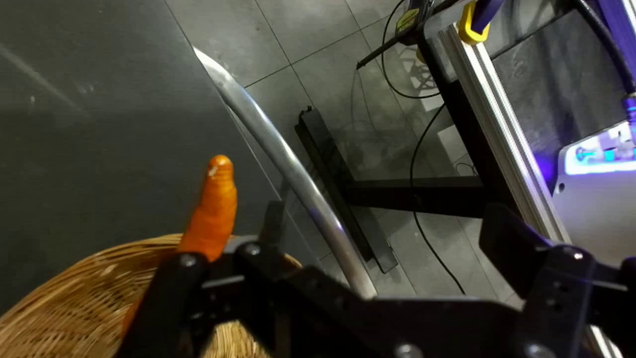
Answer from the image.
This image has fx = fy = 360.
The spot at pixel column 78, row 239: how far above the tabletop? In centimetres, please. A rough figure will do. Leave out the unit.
0

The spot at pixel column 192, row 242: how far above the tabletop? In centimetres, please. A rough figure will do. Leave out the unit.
9

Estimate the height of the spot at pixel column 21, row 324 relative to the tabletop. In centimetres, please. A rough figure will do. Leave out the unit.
6

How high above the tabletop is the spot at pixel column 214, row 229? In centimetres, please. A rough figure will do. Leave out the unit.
10

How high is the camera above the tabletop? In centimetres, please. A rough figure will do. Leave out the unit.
29

